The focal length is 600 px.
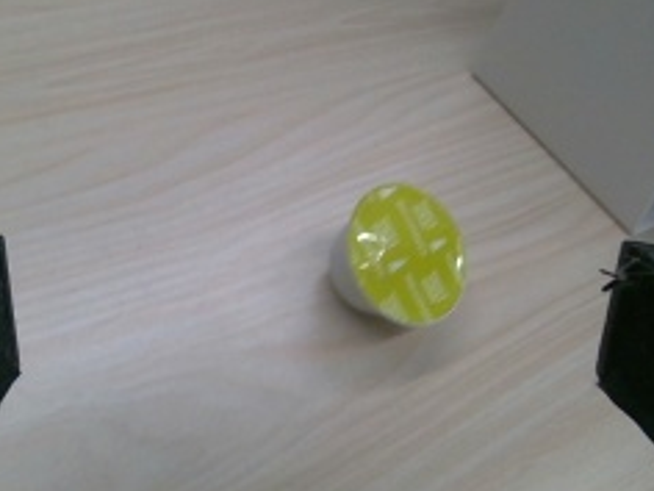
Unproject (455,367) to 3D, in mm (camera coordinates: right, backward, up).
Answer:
(49, -243, -47)

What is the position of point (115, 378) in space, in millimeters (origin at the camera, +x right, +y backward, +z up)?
(-75, -205, -47)

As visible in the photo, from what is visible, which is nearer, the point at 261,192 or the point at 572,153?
the point at 261,192

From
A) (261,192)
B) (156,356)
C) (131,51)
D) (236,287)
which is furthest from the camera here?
(131,51)

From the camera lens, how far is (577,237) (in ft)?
0.99

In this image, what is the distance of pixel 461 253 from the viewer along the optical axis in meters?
0.23

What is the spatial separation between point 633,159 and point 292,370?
0.627 feet

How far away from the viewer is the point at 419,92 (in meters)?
0.34

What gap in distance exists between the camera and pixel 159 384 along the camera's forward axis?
0.682ft

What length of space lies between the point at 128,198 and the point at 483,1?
290 millimetres

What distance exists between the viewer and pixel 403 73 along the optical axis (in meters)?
0.35

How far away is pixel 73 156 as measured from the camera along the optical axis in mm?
258

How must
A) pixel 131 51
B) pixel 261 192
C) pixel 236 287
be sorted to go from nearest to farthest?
pixel 236 287 < pixel 261 192 < pixel 131 51

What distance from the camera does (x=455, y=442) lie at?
224 mm

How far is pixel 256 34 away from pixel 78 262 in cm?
17.9

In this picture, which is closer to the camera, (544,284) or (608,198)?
(544,284)

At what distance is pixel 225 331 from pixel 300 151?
106 millimetres

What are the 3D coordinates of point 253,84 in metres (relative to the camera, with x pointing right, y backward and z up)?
(-0.039, -0.314, 0.085)

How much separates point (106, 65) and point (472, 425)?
9.45 inches

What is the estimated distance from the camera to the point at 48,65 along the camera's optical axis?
28.8 cm

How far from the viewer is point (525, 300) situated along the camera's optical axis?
0.890ft

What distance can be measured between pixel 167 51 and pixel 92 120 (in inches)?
2.62
